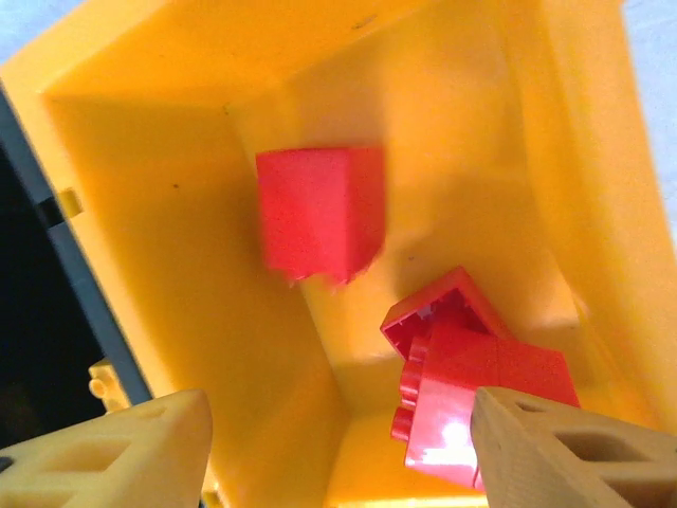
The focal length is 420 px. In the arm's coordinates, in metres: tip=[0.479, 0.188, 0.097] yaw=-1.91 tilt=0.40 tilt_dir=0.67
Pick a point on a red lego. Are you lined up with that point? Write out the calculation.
Red lego: pixel (321, 195)
Going straight down, the gripper lands at: (392, 319)
Error right in the picture ≈ -0.017 m
Error up in the picture ≈ 0.045 m
Picture right, in the arm's axes = (cos(yaw), sin(yaw)) = (cos(-1.91), sin(-1.91)) = (-0.333, -0.943)
Picture up, in the arm's axes = (-sin(yaw), cos(yaw)) = (0.943, -0.333)
Move = error right · picture right + error up · picture up = -0.017 · (-0.333, -0.943) + 0.045 · (0.943, -0.333) = (0.048, 0.001) m
Target = tip + move = (0.479, 0.188) + (0.048, 0.001) = (0.527, 0.189) m
Length of the move = √(0.048² + 0.001²) = 0.048 m
Lined up (within 0.02 m)? 0.048 ≥ 0.02, so no
